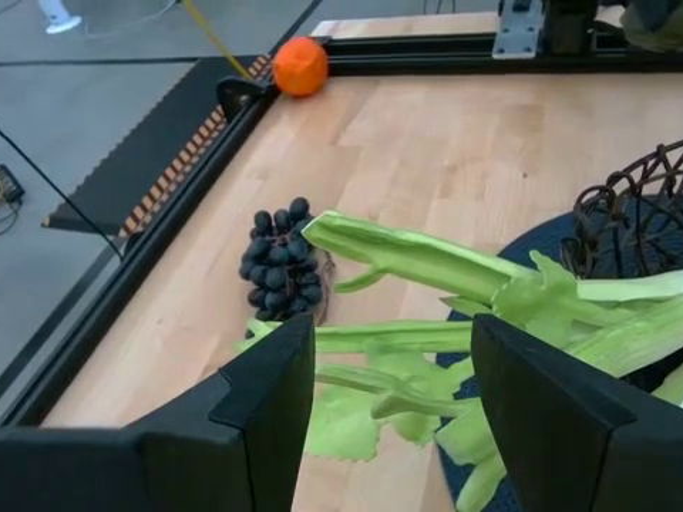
I'm checking: the spot at (332,204) further than 50 in from the camera? Write 1 for yes and 0 for no.
0
Looking at this photo, would you say the spot at (448,248) is nearer to the camera than the spot at (658,467)? Write 1 for yes and 0 for no.
0
I'd like to know the distance between the spot at (84,239) and the spot at (639,289). In inches, please. Leave out the unit.
84.1
depth of the spot at (84,239)
In inches, please. Leave out the unit.
76.9
From this vantage point, how far off is the spot at (639,289)? In inches, please. Leave out the unit.
8.0
